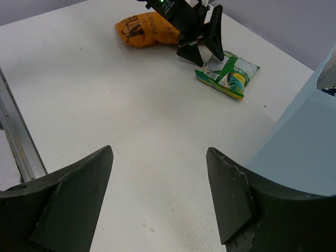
- the metal rail at <16, 141> distance (gripper tips): 42.5 cm
